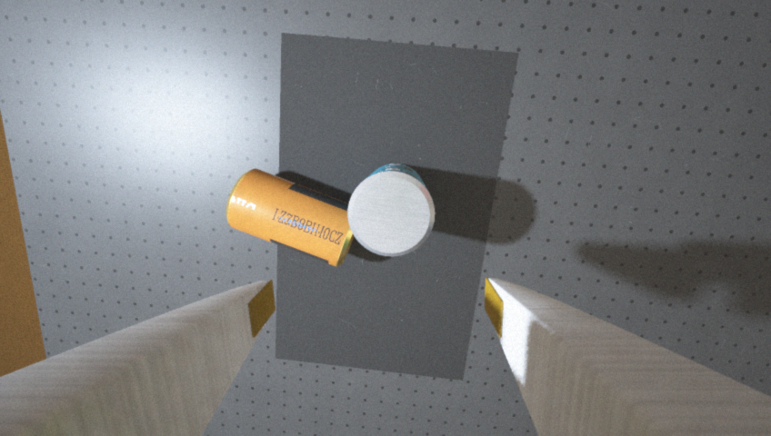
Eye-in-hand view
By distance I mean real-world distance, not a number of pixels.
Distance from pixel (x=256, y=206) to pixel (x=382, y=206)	135 mm
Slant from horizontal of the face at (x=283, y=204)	30 deg
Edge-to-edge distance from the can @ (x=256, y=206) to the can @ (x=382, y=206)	5 mm
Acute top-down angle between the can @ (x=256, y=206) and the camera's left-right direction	21 deg
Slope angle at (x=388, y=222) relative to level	0 deg
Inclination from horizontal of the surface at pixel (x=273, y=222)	3 deg
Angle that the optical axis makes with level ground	77 deg
